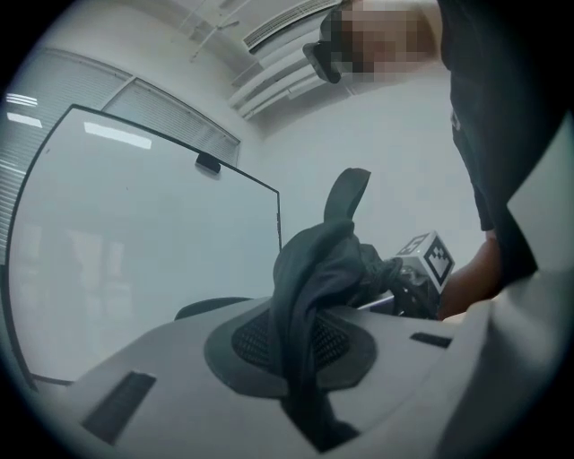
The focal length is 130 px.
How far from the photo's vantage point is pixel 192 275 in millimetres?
427

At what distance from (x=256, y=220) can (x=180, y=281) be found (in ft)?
1.552

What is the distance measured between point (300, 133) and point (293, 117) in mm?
318

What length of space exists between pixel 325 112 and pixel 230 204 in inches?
52.93

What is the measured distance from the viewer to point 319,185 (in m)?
1.014

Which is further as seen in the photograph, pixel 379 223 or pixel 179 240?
pixel 379 223

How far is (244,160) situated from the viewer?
122.0cm

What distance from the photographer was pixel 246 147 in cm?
126.1

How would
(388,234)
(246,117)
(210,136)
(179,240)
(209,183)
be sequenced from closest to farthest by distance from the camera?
(179,240) < (209,183) < (388,234) < (210,136) < (246,117)

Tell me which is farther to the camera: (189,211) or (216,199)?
(216,199)

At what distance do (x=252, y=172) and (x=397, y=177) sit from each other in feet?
4.125

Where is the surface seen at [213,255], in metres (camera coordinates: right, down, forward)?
(-0.298, 0.106, 0.513)

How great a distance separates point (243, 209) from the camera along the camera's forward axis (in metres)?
0.681

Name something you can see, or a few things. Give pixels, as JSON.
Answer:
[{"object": "bag", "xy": [308, 288]}]

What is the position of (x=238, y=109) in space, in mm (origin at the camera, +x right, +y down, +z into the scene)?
(-543, -1355, 1177)

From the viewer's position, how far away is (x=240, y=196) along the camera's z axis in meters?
0.681

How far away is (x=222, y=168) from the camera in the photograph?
60.8cm

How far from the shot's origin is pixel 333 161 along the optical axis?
98.5 cm
